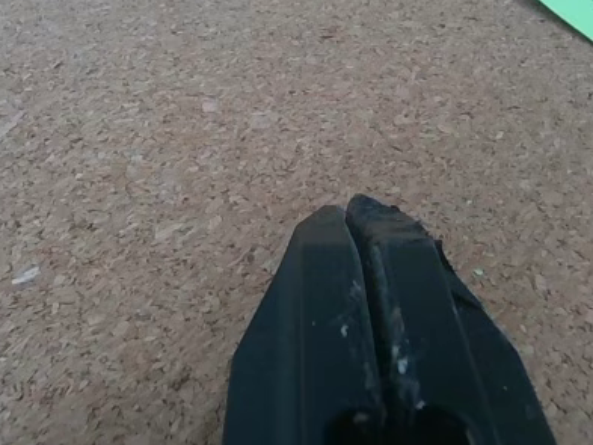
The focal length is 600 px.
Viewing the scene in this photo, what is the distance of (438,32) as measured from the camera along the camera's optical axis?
6.73 inches

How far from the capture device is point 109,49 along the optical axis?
0.168 meters

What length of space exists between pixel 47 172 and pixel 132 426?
0.065 metres

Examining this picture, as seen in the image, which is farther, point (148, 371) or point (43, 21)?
point (43, 21)

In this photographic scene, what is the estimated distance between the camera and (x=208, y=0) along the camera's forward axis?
18.4cm

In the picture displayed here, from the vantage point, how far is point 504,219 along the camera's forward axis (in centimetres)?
12.6

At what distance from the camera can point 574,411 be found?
0.100 metres

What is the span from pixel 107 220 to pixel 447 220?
0.235ft

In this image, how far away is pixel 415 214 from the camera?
0.127 m

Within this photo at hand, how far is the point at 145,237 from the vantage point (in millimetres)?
124

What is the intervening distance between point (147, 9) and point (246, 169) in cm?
7.9

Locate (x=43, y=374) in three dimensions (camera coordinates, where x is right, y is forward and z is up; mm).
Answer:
(-44, 106, -26)

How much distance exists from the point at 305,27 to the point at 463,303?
0.408 ft

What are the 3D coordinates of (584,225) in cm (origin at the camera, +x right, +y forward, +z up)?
(6.0, 12.4, -0.1)

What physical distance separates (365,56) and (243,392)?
0.122 metres

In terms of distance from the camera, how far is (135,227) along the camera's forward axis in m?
0.126

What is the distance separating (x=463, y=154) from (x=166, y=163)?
69 millimetres

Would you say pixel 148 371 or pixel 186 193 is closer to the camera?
pixel 148 371

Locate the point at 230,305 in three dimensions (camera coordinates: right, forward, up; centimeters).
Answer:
(-1.2, 11.4, -1.5)

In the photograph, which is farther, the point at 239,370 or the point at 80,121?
the point at 80,121

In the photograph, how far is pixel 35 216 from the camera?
127 mm

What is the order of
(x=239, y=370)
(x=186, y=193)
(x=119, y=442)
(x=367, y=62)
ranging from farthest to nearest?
1. (x=367, y=62)
2. (x=186, y=193)
3. (x=119, y=442)
4. (x=239, y=370)

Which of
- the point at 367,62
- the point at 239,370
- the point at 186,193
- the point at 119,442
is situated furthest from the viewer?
the point at 367,62
